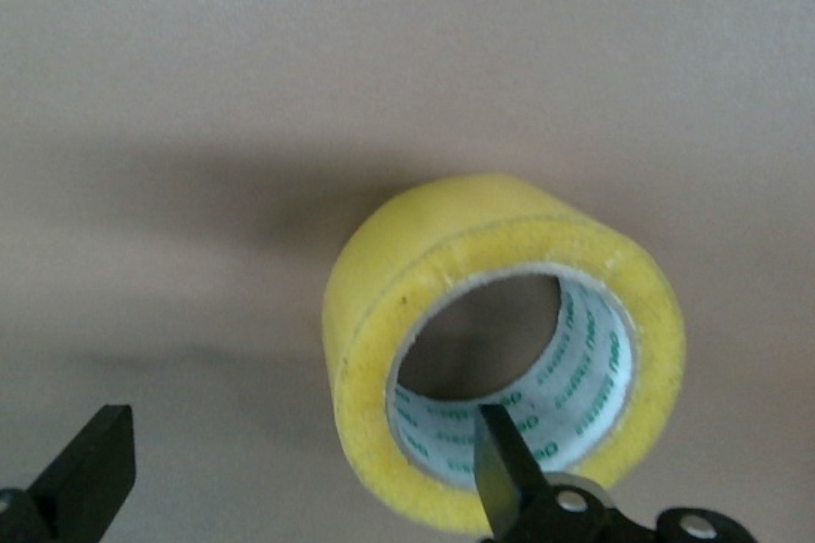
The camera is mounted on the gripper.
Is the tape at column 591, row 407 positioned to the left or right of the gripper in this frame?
right
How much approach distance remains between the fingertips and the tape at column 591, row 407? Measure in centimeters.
2.3
